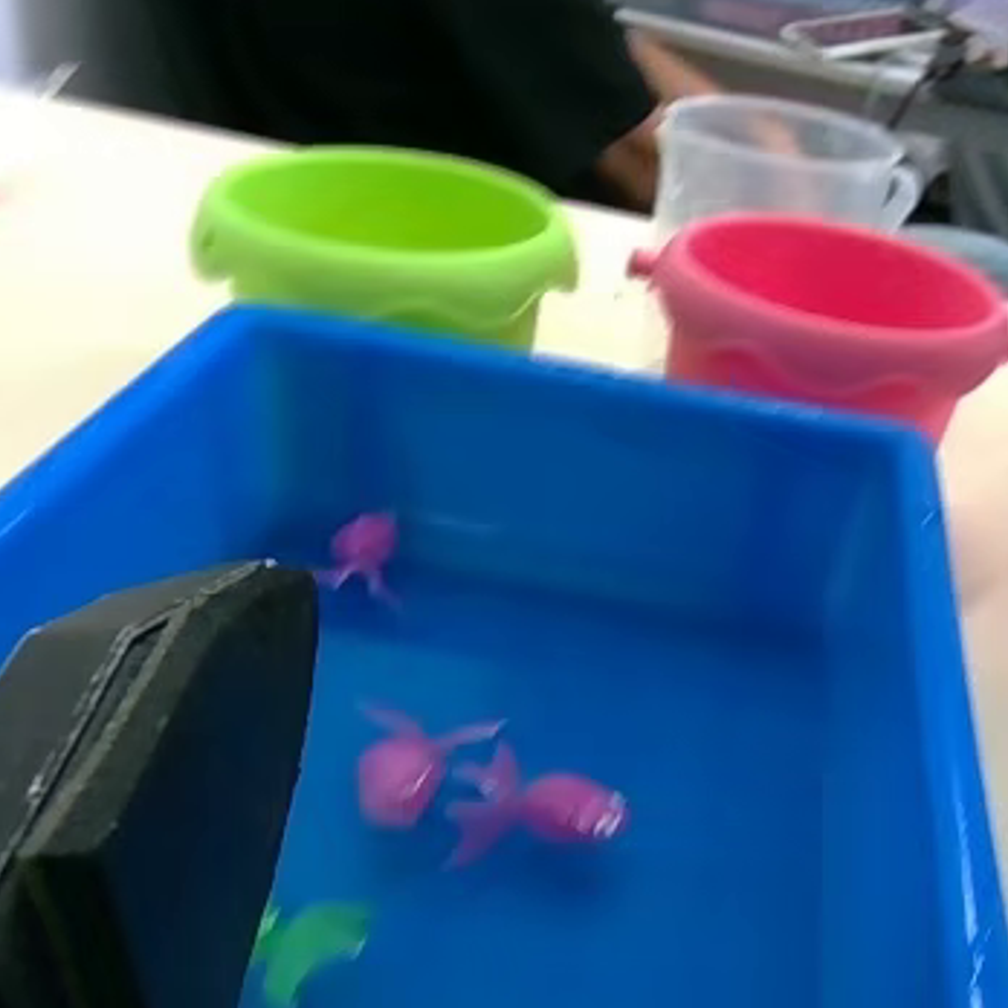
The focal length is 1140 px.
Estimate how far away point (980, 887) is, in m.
0.179
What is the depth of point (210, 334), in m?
0.299
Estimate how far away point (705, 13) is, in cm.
112.0
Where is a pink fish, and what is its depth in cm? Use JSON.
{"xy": [569, 809], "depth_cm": 25.1}
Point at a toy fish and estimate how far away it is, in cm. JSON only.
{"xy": [363, 546], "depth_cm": 32.9}
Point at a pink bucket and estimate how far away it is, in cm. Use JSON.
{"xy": [847, 351], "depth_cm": 33.4}
